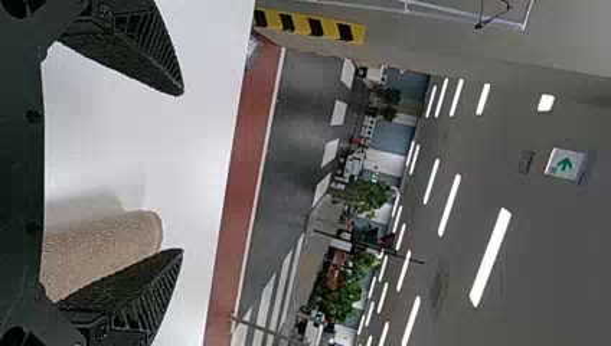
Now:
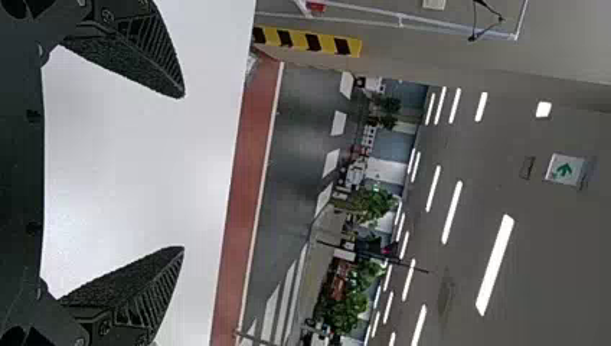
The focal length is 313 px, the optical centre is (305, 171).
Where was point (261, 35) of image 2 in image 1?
[262, 18]
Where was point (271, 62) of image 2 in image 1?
[272, 47]
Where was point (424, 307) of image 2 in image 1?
[418, 298]
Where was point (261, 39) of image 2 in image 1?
[262, 22]
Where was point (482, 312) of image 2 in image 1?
[475, 303]
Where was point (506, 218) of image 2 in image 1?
[503, 212]
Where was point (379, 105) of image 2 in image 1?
[380, 96]
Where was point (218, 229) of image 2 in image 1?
[215, 210]
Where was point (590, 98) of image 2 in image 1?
[594, 92]
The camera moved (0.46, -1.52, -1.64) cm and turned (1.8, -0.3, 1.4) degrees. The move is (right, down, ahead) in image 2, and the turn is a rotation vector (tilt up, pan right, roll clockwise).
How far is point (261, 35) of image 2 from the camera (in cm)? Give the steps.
Match in image 1: (262, 18)
Lens distortion: small
With the camera's turn undone = (262, 18) rotated by (-1.8, 0.3, -1.4) degrees = (261, 31)
Parallax in y = 31 − 35 = -4 px, too small to triangulate
Depth by eye ≈ 207.4 cm
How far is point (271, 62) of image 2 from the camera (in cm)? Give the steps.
Match in image 1: (272, 47)
Lens distortion: small
With the camera's turn undone = (272, 47) rotated by (-1.8, 0.3, -1.4) degrees = (271, 59)
Parallax in y = 59 − 62 = -3 px, too small to triangulate
Depth by eye ≈ 282.5 cm
